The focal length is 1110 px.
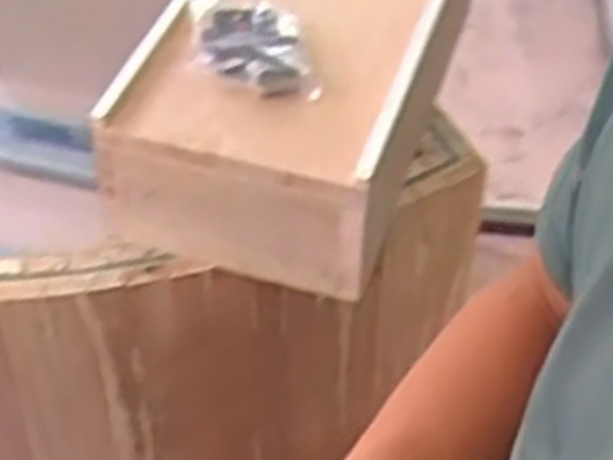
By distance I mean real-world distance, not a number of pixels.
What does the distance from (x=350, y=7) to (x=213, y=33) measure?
134 millimetres

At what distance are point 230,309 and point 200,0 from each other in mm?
246

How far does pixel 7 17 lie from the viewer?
1319mm

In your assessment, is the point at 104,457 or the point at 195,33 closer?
the point at 195,33

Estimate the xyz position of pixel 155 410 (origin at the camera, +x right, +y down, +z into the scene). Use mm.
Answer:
(-130, 155, 949)

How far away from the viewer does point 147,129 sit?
0.757m

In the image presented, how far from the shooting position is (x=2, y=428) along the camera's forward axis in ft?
3.100

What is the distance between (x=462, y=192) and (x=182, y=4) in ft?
0.901

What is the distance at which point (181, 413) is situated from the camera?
96.3 cm

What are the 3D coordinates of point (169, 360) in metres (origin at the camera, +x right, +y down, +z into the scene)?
(-0.112, 0.107, 0.906)

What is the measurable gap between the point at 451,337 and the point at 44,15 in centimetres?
102.6

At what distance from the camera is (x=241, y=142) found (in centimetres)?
75.5

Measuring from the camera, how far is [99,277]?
2.716ft

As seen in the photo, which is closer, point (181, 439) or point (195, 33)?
point (195, 33)

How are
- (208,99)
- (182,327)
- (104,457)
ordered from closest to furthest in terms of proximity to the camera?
1. (208,99)
2. (182,327)
3. (104,457)

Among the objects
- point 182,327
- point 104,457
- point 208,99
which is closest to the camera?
point 208,99

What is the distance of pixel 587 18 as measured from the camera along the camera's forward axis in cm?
259.8

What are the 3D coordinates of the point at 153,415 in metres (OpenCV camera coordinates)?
(-0.132, 0.160, 0.954)

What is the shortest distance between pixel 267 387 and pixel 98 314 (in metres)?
0.209

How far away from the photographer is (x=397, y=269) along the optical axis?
926 millimetres

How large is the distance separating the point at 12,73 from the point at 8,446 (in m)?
0.582

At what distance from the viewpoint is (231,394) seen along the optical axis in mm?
972

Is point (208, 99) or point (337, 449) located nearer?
point (208, 99)
